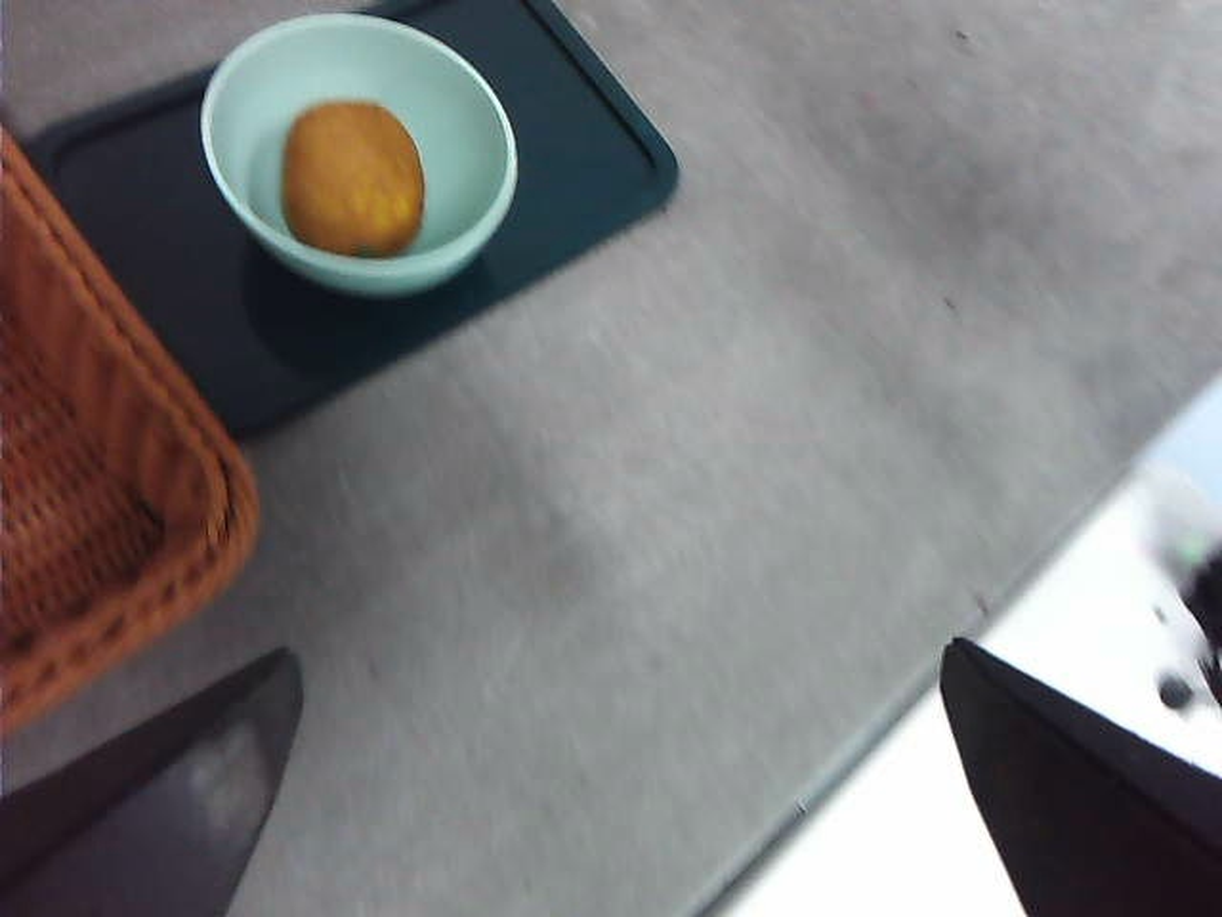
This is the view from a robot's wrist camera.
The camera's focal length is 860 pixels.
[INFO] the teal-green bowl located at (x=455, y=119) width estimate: 12.7 centimeters
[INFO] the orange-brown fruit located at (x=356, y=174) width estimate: 5.7 centimeters
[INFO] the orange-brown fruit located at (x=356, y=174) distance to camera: 35.5 centimeters
